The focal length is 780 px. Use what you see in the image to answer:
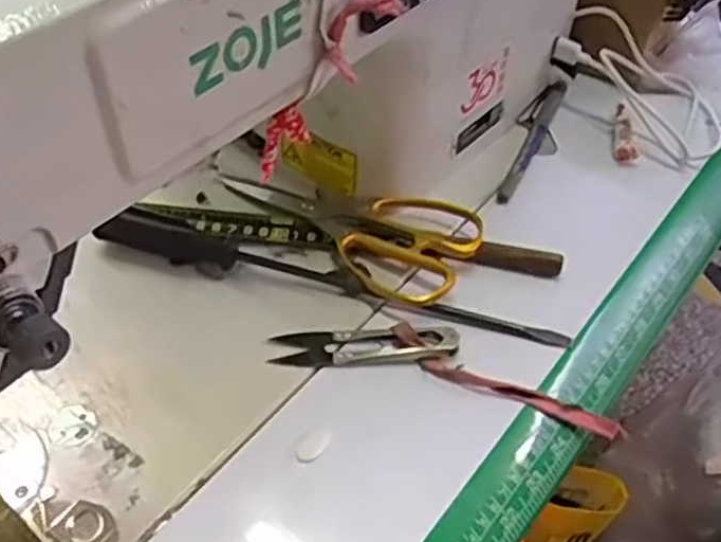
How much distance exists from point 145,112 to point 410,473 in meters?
0.21

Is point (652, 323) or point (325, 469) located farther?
point (652, 323)

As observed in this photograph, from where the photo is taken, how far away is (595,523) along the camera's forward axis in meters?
0.68

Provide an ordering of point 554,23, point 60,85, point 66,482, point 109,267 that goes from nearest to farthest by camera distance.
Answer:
point 60,85, point 66,482, point 109,267, point 554,23

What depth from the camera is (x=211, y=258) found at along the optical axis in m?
0.46

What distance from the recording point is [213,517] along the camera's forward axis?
356mm

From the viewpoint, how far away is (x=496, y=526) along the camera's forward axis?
1.234ft

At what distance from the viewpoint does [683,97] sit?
0.59 meters

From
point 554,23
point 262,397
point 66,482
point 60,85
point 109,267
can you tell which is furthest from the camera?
point 554,23

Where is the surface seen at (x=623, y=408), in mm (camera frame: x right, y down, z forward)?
(434, 227, 1294)

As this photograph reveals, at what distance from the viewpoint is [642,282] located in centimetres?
47.7

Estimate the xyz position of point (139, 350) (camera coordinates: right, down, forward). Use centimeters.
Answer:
(-12.1, 4.4, 42.2)

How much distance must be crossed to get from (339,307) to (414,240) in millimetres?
64

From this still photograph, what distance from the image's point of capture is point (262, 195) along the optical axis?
1.662 feet

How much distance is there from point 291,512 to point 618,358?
0.685 feet

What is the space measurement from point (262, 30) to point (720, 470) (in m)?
0.58

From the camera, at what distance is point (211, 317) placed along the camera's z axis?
438mm

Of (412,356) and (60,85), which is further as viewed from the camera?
(412,356)

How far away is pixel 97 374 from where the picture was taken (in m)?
0.41

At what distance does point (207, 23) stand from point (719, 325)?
1.36 meters

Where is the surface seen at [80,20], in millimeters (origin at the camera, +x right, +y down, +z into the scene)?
(-89, -79, 249)

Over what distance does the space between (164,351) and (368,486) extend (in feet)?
0.45

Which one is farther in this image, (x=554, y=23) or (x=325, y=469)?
(x=554, y=23)
